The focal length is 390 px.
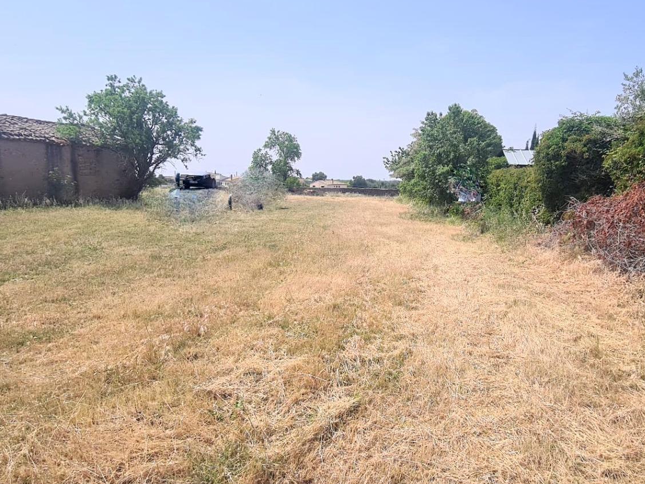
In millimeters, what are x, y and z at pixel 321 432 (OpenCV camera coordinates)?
(14, 1284, 2646)

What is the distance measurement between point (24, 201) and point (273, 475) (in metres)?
17.3

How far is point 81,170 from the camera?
19.3 meters

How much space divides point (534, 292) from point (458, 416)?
3637mm

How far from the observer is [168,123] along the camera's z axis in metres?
20.9

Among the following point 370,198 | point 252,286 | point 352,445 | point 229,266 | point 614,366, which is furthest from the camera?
point 370,198

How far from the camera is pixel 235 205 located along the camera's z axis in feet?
63.4

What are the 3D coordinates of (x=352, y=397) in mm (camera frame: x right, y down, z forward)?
(258, 1217, 3053)

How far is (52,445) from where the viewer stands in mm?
2613

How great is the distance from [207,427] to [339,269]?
4.43m

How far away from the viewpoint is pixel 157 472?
236 centimetres

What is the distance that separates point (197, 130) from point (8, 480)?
69.7ft

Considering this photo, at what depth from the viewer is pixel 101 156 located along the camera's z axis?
20013mm

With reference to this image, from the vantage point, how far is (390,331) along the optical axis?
434 centimetres

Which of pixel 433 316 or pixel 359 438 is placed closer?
pixel 359 438

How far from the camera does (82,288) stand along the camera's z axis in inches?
229

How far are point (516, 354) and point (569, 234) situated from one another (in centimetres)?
483

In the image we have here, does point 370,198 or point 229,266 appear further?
point 370,198

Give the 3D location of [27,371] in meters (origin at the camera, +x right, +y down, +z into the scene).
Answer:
(-2.41, 1.08, 3.56)

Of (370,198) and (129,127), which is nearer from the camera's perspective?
(129,127)

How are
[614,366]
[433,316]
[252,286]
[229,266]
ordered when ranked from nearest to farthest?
[614,366]
[433,316]
[252,286]
[229,266]

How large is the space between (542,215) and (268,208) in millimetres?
14442

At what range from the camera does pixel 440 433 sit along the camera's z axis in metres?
2.59
